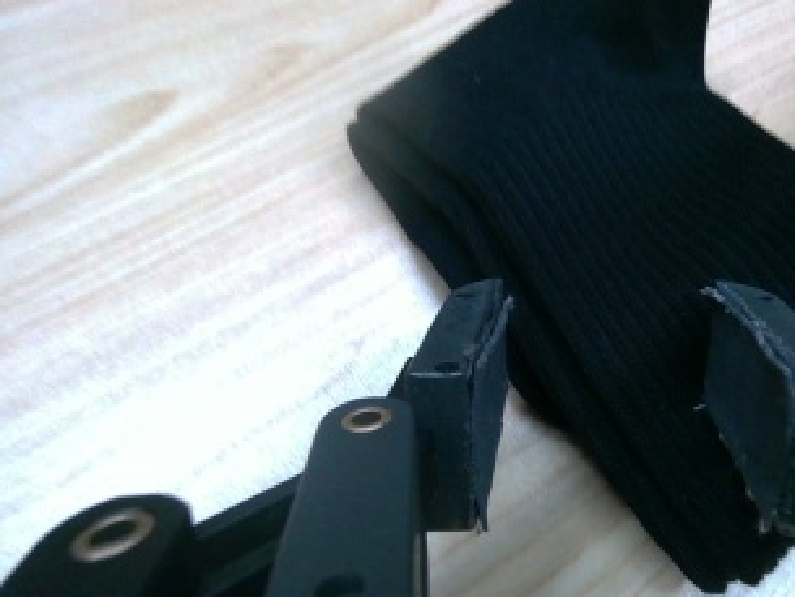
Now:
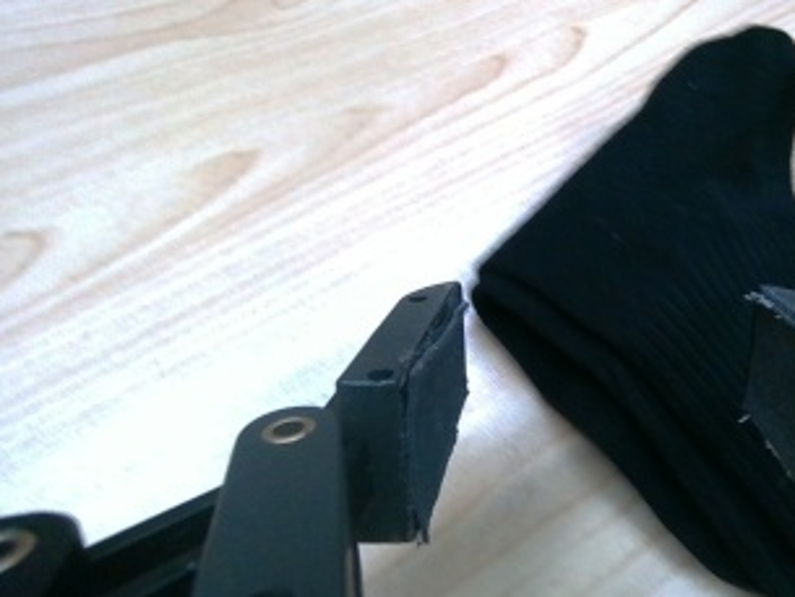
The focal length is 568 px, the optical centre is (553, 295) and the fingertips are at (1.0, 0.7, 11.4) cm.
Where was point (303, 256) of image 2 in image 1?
[219, 190]
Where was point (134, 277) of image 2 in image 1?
[40, 215]
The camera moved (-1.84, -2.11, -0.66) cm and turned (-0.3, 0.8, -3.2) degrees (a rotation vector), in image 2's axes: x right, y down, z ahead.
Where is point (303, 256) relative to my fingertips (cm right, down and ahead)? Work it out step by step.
Same point in image 1: (219, 190)
Lens distortion: small
Without the rotation = (219, 190) rotated by (0.3, -0.8, 3.2) degrees = (214, 167)
Shift in x = 214 - 303 = -89 px
Pixels from centre = 214 - 553 = -339 px
Depth = (focal length * move right - pixels from centre * move ahead) / shift = (568 * (-1.84) - (-339) * (-0.66)) / (-89) = (-1045.12 - 223.74) / (-89) = -1268.86 / (-89) = 14.3 cm
Right of the camera = (x - centre x) * depth / focal length = (303 - 553) * 14.3 / 568 = -6.3 cm
Down from the camera = (y - centre y) * depth / focal length = (256 - 295) * 14.3 / 568 = -1.0 cm
From the fingertips = (right, down, depth) - fingertips = (-6.3, -1.0, 14.3) - (1.0, 0.7, 11.4) = (-7.3, -1.7, 2.9) cm
Between the fingers? no
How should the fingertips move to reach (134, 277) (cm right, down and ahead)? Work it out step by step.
Same point in image 1: (40, 215)
Lens distortion: small
Without the rotation = (40, 215) rotated by (0.3, -0.8, 3.2) degrees = (30, 182)
Shift in x = 30 - 134 = -104 px
Pixels from centre = 30 - 553 = -523 px
Depth = (focal length * move right - pixels from centre * move ahead) / shift = (568 * (-1.84) - (-523) * (-0.66)) / (-104) = (-1045.12 - 345.18) / (-104) = -1390.3 / (-104) = 13.4 cm
Right of the camera = (x - centre x) * depth / focal length = (134 - 553) * 13.4 / 568 = -9.9 cm
Down from the camera = (y - centre y) * depth / focal length = (277 - 295) * 13.4 / 568 = -0.4 cm
From the fingertips = (right, down, depth) - fingertips = (-9.9, -0.4, 13.4) - (1.0, 0.7, 11.4) = (-10.9, -1.1, 2.0) cm
Between the fingers? no
